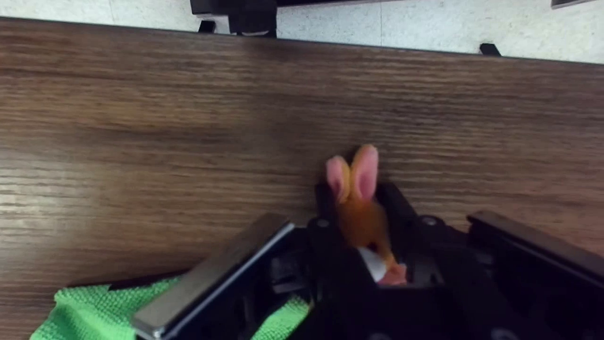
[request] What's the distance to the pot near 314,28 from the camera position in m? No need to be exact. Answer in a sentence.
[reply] I don't see the pot anywhere in the frame.
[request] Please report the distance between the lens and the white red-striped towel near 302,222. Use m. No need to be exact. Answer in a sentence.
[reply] I can't find the white red-striped towel in this picture.
